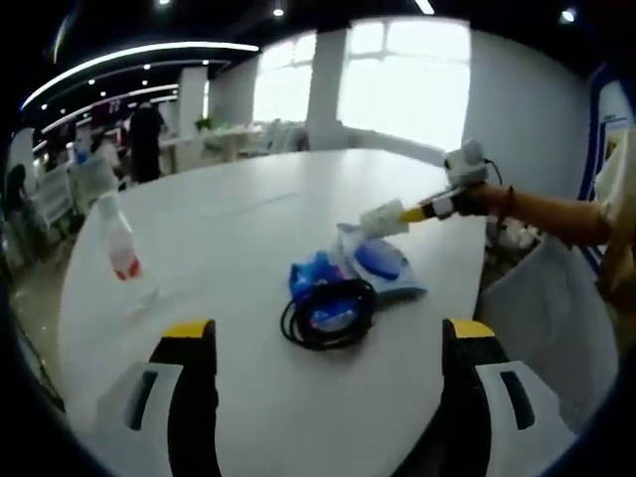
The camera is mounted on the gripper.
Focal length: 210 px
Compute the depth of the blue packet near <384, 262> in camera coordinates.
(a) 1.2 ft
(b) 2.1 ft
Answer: (a) 1.2 ft
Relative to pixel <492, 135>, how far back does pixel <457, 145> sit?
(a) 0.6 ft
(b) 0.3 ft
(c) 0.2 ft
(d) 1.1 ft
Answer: (d) 1.1 ft
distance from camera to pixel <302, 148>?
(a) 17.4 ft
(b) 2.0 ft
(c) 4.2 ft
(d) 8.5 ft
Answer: (d) 8.5 ft
